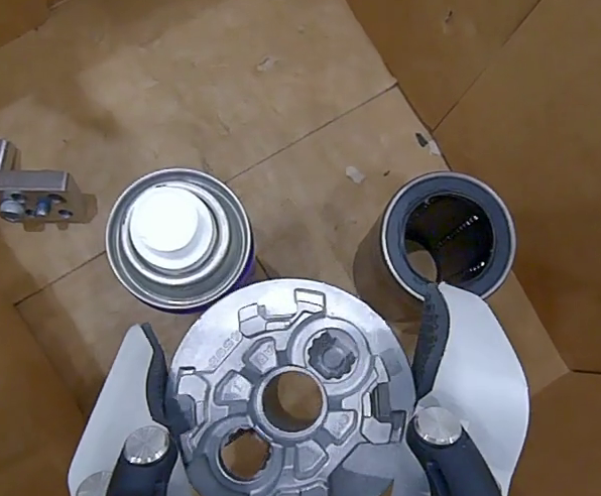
Pixel (384,18) is how far from the camera, in mm? Number only. 239
Guess how far pixel (394,265) is from the lens. Report lengths in mm. Number only. 172
Tell me the distance between the camera and pixel (366,211). Report lengths in mm. Number only. 248
distance from camera to pixel (64,437), in mm? Number only. 191
Check if pixel (65,140) is closer to camera than pixel (151,282). Answer yes or no. no
